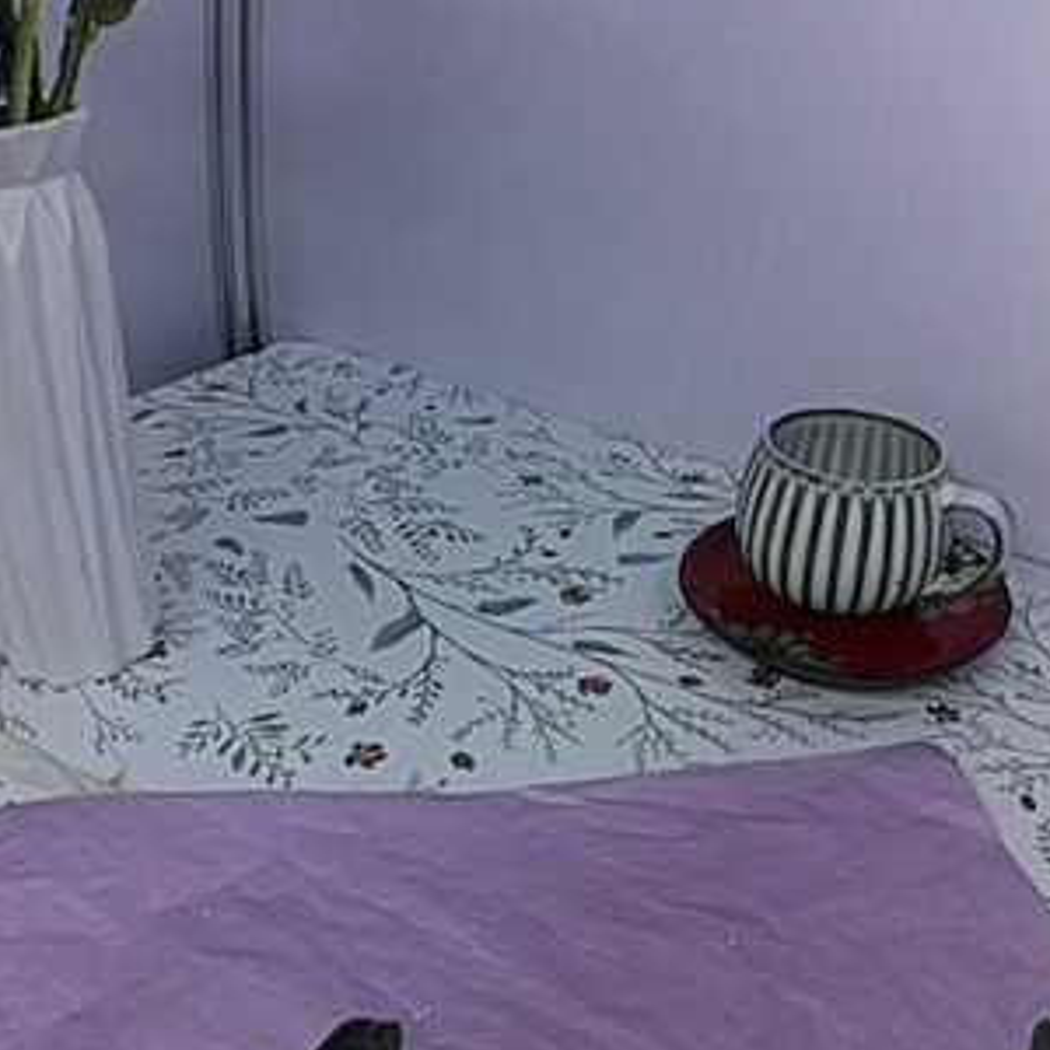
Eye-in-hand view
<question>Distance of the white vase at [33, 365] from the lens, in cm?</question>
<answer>40.9</answer>
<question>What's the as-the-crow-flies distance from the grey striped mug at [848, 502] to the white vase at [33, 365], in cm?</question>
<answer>34.1</answer>
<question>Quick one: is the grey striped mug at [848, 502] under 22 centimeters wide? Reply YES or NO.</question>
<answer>YES</answer>
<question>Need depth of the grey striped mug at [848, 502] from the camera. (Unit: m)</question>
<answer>0.511</answer>
